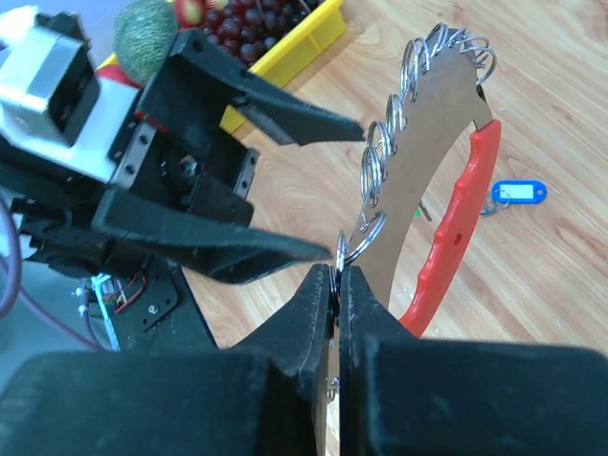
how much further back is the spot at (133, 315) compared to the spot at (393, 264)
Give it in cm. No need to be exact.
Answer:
38 centimeters
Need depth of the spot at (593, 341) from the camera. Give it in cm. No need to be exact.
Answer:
32 centimeters
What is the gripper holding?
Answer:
It is holding a curved metal piece with wire rings along its edge and a red handle.
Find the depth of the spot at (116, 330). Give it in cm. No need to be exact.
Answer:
55 centimeters
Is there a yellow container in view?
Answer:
Yes, at the top left.
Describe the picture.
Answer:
A black gripper holds a curved, red-handled metal item with wire rings over a wooden surface, with another robotic gripper, a blue tag and a yellow container of fruit nearby.
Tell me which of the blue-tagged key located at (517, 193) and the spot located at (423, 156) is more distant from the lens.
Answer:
The blue-tagged key
